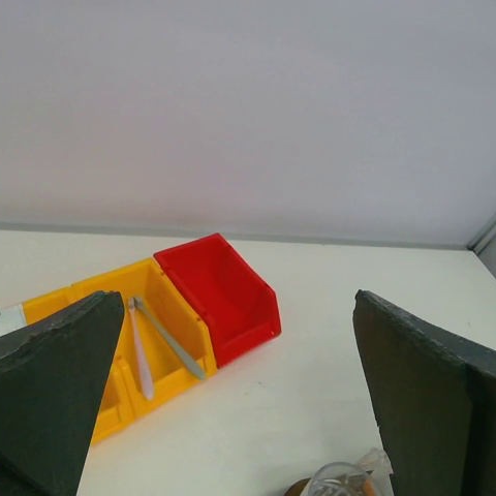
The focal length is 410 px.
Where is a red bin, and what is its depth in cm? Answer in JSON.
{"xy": [218, 295], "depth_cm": 65.8}
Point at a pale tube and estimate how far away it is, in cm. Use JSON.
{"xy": [1, 320], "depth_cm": 45.7}
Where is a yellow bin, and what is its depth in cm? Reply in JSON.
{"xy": [166, 300], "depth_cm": 56.6}
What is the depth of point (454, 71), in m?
0.647
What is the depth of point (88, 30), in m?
0.506
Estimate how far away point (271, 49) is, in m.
0.566
